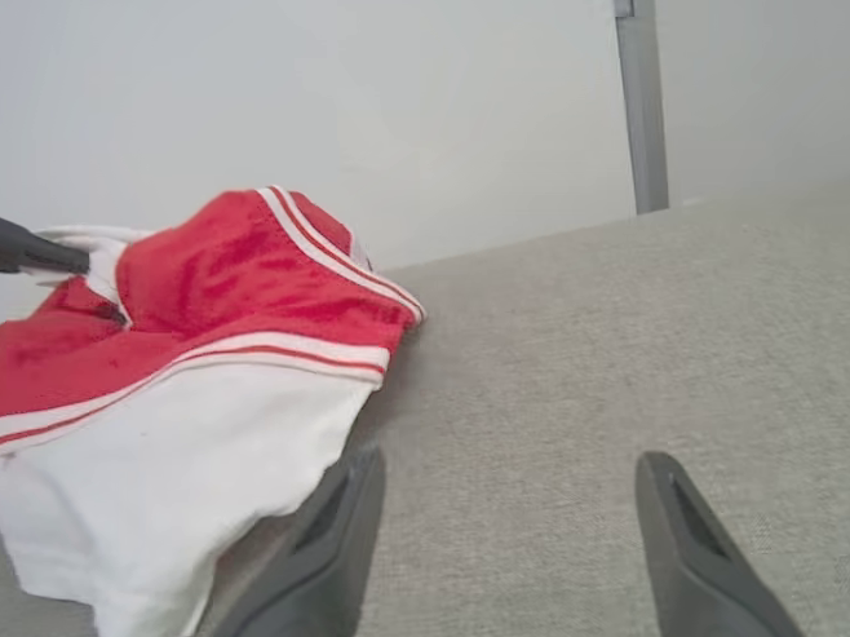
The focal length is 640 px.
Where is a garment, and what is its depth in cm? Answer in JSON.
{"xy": [155, 405], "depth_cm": 23.2}
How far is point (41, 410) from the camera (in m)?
0.238
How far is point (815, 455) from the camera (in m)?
0.210
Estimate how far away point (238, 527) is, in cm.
20.8
